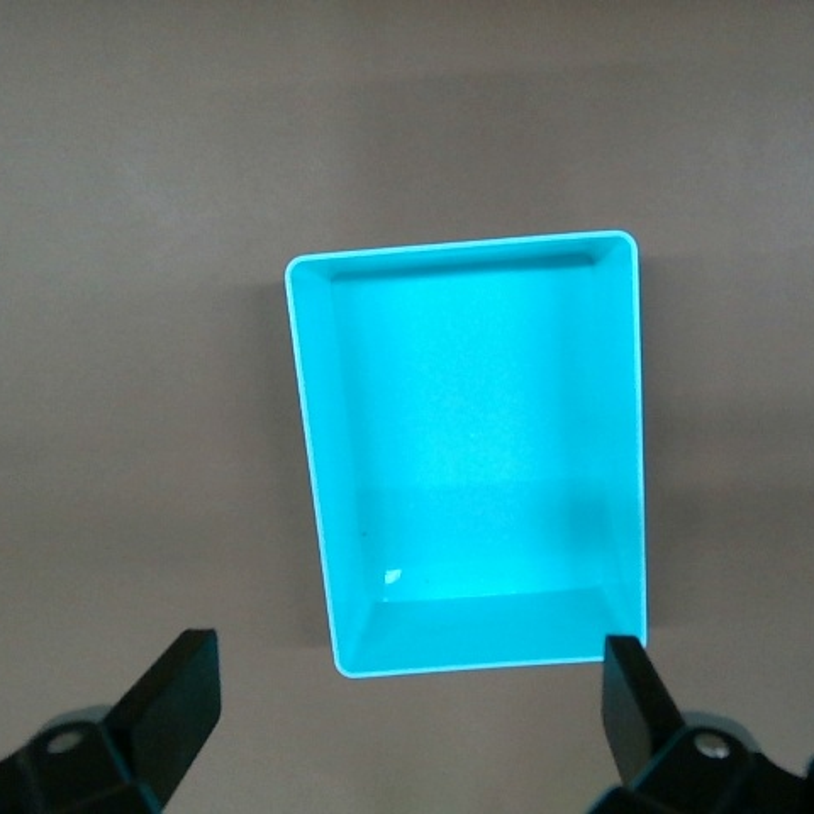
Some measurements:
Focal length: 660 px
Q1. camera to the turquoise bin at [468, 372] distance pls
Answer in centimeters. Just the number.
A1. 55.2

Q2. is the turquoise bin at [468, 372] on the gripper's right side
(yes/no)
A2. Yes.

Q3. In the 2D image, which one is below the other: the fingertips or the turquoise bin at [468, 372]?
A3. The fingertips.

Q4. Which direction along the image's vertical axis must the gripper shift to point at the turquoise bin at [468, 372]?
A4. up

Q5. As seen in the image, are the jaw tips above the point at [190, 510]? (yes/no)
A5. No.

